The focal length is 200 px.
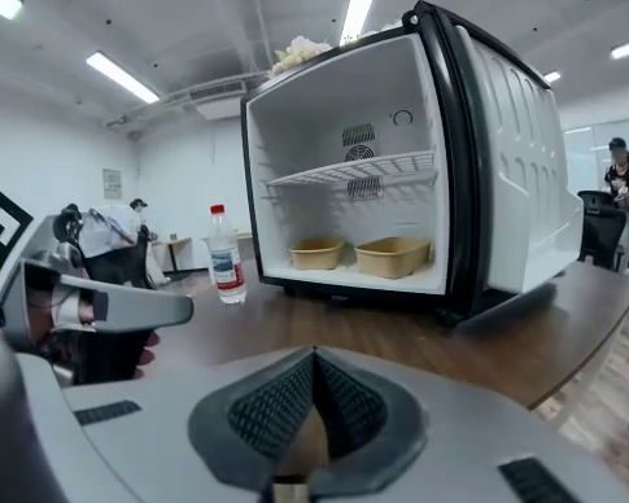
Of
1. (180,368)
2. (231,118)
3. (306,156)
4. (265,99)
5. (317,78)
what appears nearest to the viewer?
(180,368)

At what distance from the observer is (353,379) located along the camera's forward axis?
7.4 centimetres

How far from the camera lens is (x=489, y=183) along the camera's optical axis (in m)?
0.18

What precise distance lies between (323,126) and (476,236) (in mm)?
493

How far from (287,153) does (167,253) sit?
12.624 ft

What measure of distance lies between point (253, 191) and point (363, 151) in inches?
11.83

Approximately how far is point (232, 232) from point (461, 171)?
434mm

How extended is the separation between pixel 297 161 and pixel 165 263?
3937mm

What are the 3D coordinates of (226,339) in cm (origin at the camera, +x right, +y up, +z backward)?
(-14.7, -14.6, -29.6)

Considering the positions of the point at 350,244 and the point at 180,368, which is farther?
the point at 350,244

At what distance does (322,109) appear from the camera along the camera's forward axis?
428mm

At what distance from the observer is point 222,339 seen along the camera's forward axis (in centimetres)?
29.7

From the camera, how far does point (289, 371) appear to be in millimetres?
85

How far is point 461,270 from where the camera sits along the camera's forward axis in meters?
0.22

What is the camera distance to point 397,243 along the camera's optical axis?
1.499 feet

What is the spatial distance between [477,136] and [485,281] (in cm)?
18.3

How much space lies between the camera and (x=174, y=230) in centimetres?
338.3

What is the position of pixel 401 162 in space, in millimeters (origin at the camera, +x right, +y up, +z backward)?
(158, 163, -323)

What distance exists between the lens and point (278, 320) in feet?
1.14

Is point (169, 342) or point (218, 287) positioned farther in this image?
point (218, 287)

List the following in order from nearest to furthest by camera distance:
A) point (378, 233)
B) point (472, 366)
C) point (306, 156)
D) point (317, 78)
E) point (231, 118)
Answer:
1. point (472, 366)
2. point (317, 78)
3. point (378, 233)
4. point (306, 156)
5. point (231, 118)

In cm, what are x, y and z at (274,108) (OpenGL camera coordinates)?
(-9.7, 34.0, -40.2)

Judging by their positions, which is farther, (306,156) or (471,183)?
(306,156)
